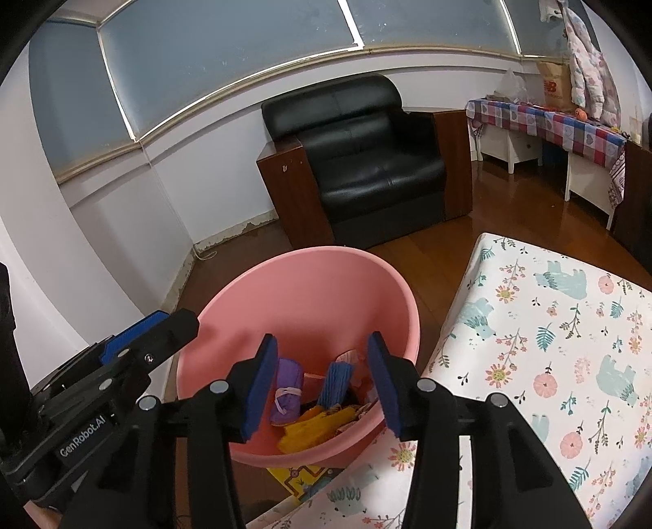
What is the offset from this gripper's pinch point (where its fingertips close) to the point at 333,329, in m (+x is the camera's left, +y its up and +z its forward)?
(-0.011, -0.034, 0.197)

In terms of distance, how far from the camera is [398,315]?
0.197 meters

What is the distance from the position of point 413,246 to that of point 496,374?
0.963m

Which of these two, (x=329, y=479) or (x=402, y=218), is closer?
(x=329, y=479)

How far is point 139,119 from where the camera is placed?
106.1cm

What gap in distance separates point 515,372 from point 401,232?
998mm

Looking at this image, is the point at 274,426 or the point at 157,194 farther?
the point at 157,194

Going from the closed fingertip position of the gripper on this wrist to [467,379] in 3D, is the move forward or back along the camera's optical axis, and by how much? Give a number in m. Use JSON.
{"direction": "forward", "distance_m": 0.023}

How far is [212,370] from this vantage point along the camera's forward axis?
9.28 inches

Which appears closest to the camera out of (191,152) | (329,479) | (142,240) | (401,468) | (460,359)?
(401,468)

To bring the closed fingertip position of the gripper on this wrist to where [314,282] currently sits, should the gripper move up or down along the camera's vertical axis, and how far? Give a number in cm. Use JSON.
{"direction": "up", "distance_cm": 3.0}

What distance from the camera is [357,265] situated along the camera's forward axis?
0.246 meters

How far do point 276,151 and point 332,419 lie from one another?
0.884 metres

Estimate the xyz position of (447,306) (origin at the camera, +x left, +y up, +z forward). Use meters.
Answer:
(-0.413, -0.100, 0.767)

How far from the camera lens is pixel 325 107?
3.760ft

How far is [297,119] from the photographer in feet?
3.804

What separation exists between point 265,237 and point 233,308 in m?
1.332

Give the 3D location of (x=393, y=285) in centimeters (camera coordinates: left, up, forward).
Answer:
(-5.7, -0.7, 20.3)

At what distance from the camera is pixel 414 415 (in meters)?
0.067

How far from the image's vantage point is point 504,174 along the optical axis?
1.335 metres

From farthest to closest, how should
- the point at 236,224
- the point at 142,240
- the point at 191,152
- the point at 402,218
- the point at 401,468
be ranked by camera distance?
the point at 236,224, the point at 191,152, the point at 142,240, the point at 402,218, the point at 401,468

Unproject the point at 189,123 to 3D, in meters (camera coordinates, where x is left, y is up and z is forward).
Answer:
(0.839, 0.948, 1.179)

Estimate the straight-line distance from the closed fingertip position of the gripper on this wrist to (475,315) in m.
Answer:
0.138

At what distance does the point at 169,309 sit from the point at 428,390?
57.60 inches

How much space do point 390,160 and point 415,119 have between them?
0.235 m

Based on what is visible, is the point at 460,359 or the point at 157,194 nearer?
the point at 460,359

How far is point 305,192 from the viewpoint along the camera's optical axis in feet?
2.945
